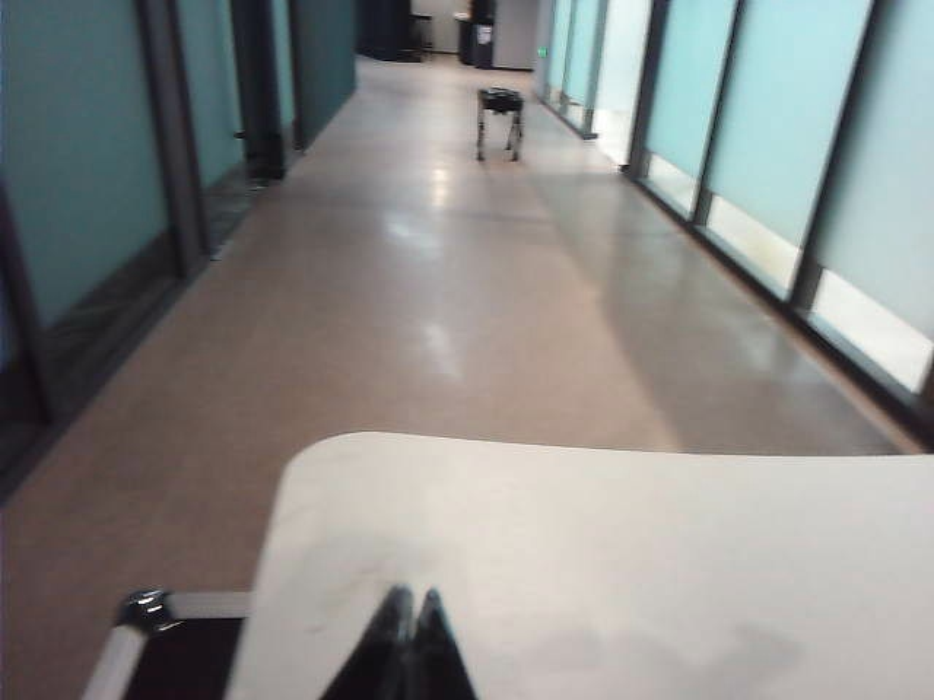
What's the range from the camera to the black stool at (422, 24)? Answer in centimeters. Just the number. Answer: 776
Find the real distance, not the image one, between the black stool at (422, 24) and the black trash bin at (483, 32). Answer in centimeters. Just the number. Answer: 76
